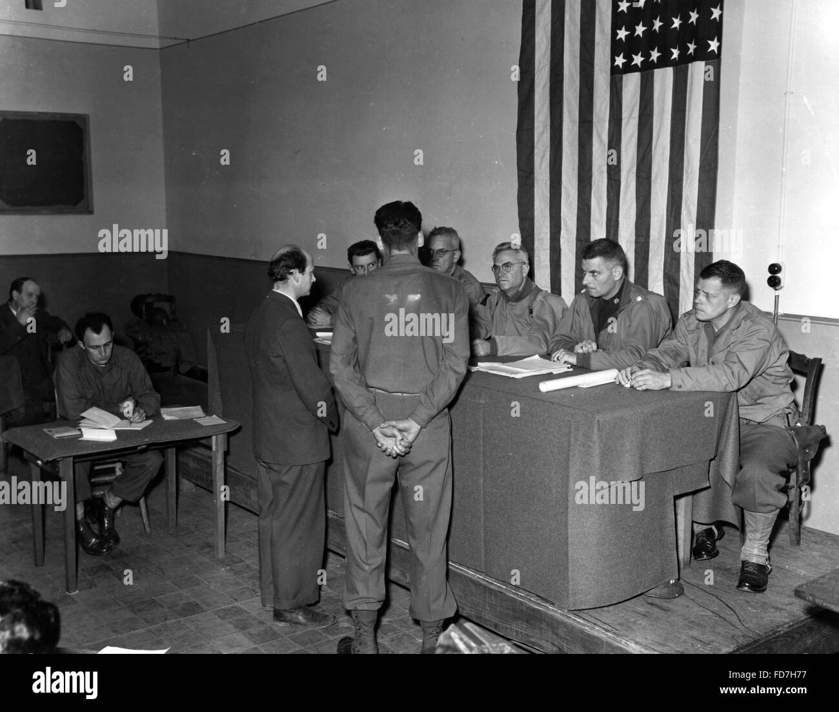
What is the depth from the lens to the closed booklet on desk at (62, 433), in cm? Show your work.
Opposite edges: (45, 433), (80, 431)
Real size across the line of sight: about 19.0 cm
Apparent size = sqrt((80 - 45)^2 + (433 - 431)^2) = 35 px
Focal length: about 880 px
Depth = focal length * real size / apparent size = 880 * 19.0 / 35 = 477.7 cm
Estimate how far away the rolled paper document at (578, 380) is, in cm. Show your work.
Opposite edges: (539, 389), (618, 375)
Real size across the line of sight: about 36.4 cm
Apparent size = sqrt((618 - 539)^2 + (389 - 375)^2) = 80 px
Depth = focal length * real size / apparent size = 880 * 36.4 / 80 = 400.4 cm
